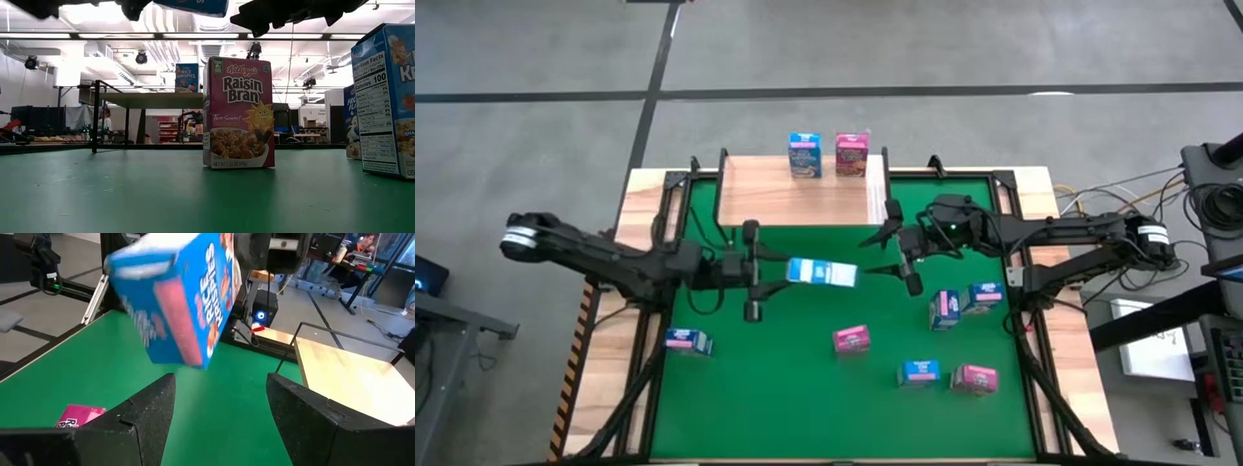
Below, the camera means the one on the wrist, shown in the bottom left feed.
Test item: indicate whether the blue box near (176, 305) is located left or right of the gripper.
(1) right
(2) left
(2) left

